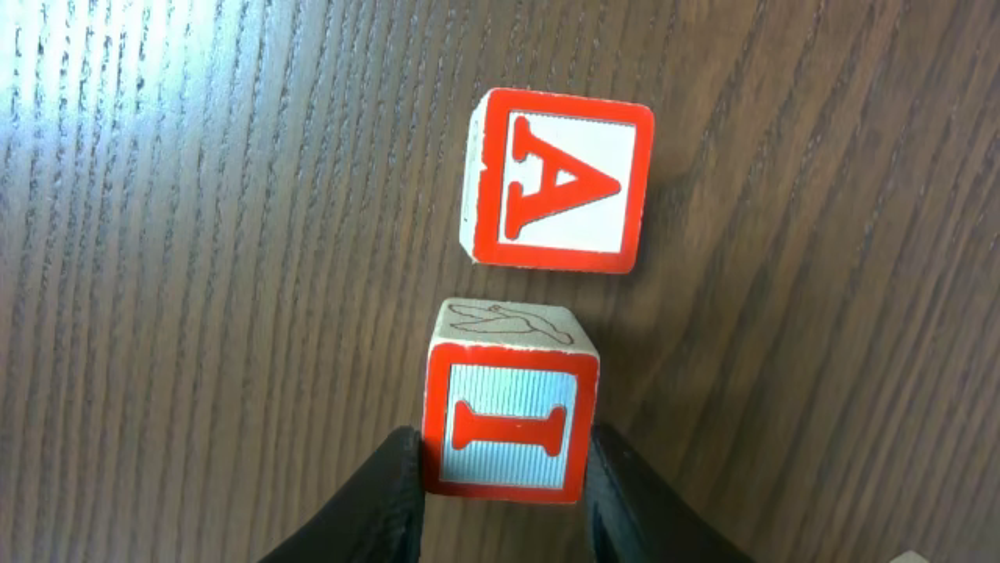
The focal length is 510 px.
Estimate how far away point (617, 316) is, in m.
0.125
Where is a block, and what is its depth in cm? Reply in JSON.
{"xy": [511, 357], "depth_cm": 8.7}
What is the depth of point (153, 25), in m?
0.101
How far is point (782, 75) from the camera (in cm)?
12.1
